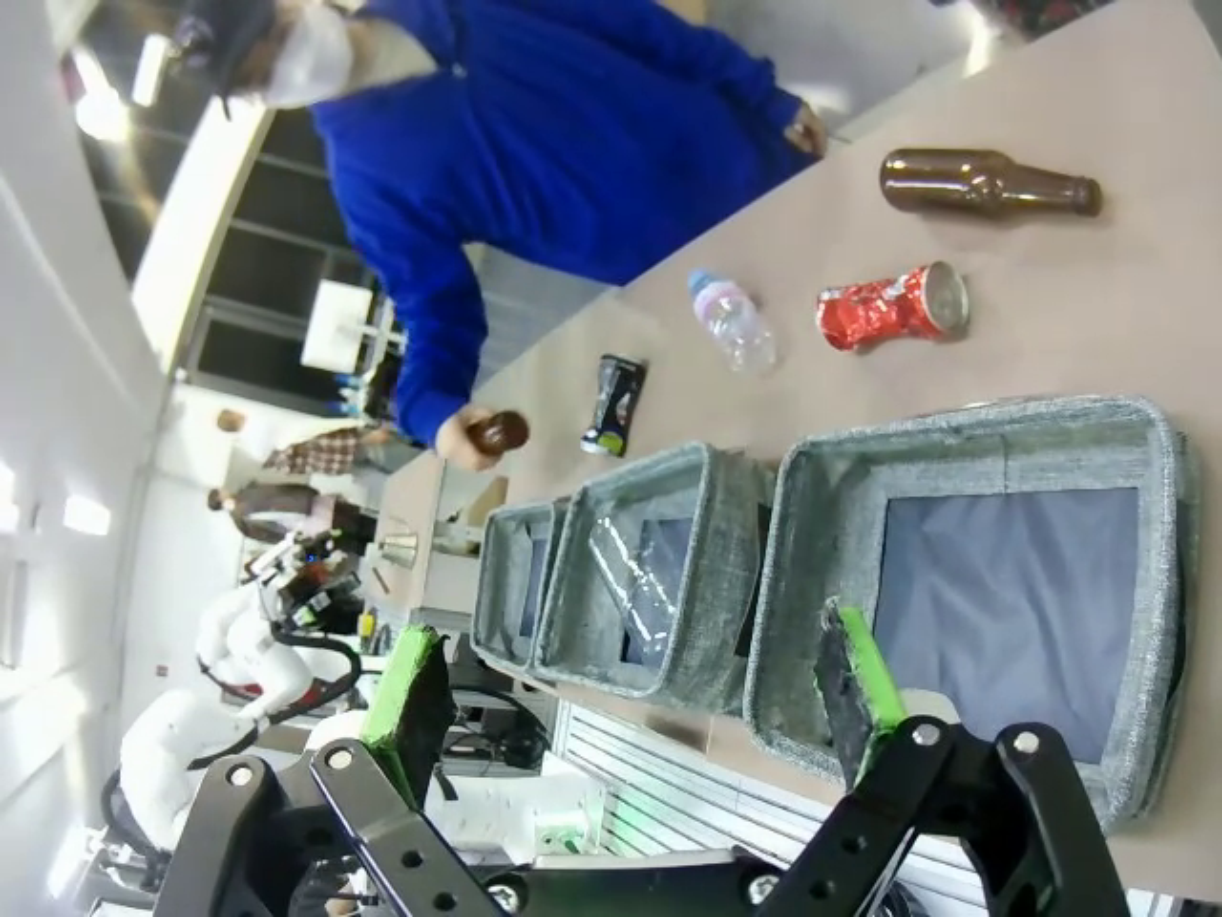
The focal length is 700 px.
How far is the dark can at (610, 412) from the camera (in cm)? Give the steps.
Physical span: about 12.2 cm
Edge pixels: (601, 453), (624, 360)
Span in pixels = sqrt((624 - 601)^2 + (453 - 360)^2) = 96 px
Depth = focal length * physical span / span in pixels = 700 * 12.2 / 96 = 89.0 cm
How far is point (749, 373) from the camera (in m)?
0.695
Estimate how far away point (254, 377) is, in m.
5.105
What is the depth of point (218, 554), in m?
4.961
